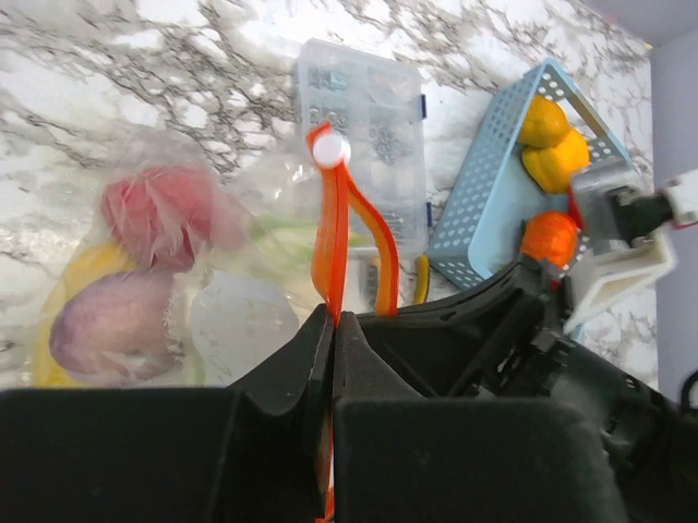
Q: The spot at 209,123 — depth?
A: I'd estimate 384 millimeters.
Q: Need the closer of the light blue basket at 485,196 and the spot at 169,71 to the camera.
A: The spot at 169,71 is nearer.
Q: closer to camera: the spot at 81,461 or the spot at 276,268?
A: The spot at 81,461 is nearer the lens.
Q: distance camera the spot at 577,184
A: 183 millimeters or so.
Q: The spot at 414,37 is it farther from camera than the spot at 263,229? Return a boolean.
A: true
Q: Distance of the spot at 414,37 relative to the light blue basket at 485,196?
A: About 222 millimeters, straight-line.
